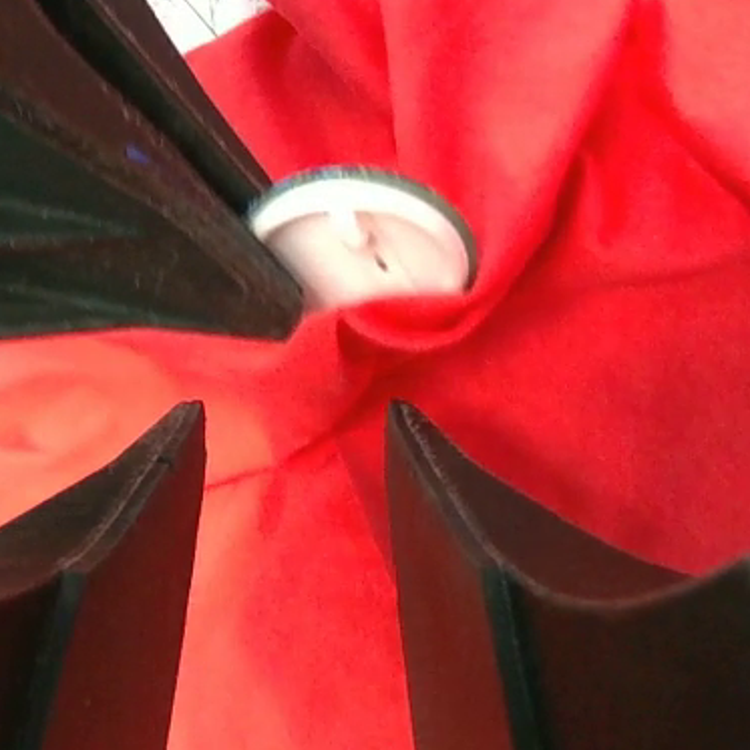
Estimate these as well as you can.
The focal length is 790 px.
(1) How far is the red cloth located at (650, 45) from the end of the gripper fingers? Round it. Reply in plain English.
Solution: Distance is 4 inches.
